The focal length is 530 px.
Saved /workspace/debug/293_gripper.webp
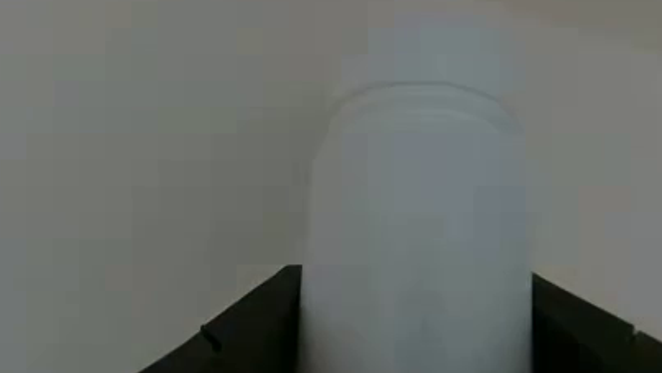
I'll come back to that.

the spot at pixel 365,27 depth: 14.2 centimeters
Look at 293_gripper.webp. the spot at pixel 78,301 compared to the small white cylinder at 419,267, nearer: The small white cylinder at 419,267
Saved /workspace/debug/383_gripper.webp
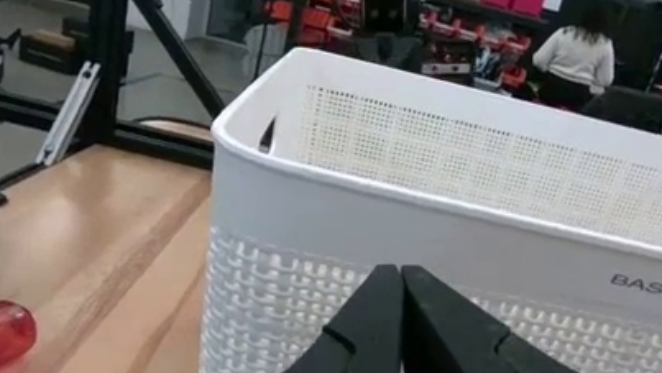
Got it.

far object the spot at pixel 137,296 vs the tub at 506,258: The spot at pixel 137,296
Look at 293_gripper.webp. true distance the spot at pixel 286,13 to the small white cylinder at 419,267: 8.5 centimeters
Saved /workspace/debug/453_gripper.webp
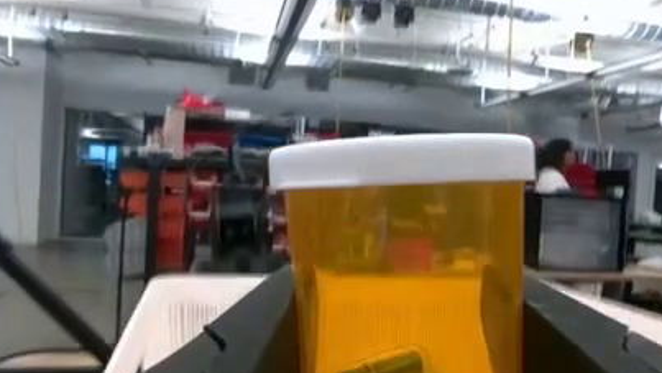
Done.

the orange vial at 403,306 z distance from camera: 8.1 centimeters
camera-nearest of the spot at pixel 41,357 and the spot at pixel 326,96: The spot at pixel 41,357
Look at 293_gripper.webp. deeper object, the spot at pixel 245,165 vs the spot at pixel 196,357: The spot at pixel 245,165
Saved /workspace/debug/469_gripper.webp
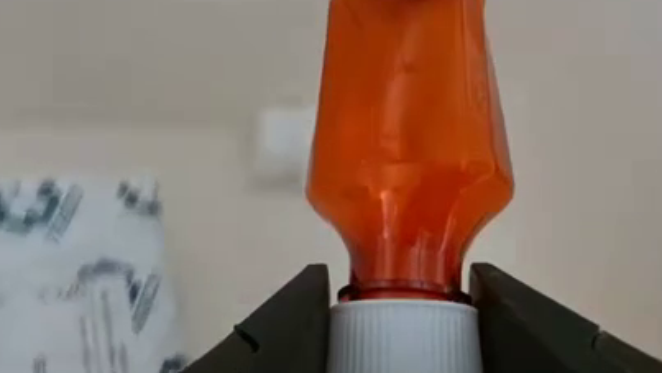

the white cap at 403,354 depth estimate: 8.4 centimeters
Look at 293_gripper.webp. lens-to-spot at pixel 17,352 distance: 12.7 centimeters
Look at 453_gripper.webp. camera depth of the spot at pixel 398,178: 7.9 centimeters
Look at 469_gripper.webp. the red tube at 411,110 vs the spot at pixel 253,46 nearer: The red tube at 411,110
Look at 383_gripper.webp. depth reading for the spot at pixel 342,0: 216.7 centimeters
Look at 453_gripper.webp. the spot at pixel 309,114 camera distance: 443.0 centimeters
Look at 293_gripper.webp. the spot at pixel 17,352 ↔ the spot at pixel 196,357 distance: 8.5 centimeters
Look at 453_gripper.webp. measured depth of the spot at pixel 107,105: 450.4 centimeters
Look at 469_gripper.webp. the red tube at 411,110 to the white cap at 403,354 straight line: 4.3 centimeters
